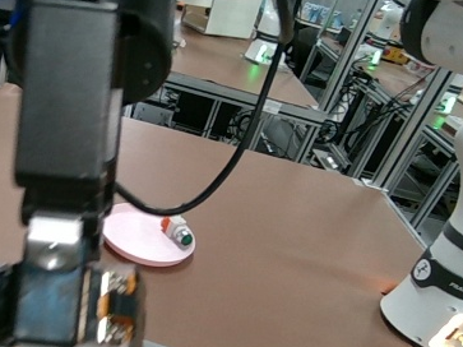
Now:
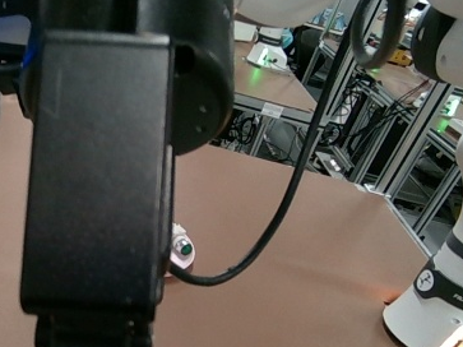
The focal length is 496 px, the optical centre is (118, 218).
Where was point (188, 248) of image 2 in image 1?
[188, 238]
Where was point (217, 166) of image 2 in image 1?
[215, 159]
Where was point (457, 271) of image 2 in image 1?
[453, 259]
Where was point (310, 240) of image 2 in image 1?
[308, 232]
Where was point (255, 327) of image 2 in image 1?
[255, 315]
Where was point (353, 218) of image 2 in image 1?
[351, 211]
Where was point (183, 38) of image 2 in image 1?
moved
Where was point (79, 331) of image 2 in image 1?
moved
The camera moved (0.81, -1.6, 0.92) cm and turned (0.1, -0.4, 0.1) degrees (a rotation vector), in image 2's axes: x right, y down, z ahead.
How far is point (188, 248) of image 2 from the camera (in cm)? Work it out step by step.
Match in image 1: (188, 238)
Lens distortion: small
With the camera's turn undone = (188, 238) rotated by (-0.1, 0.4, -0.1) degrees = (192, 239)
Shift in y = 239 − 248 = -9 px, too small to triangulate
Estimated depth ≈ 91.4 cm
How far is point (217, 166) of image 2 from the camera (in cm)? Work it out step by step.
Match in image 1: (215, 159)
Lens distortion: small
With the camera's turn undone = (215, 159) rotated by (-0.1, 0.4, -0.1) degrees = (218, 160)
Shift in y = 160 − 166 = -6 px, too small to triangulate
Estimated depth ≈ 132.6 cm
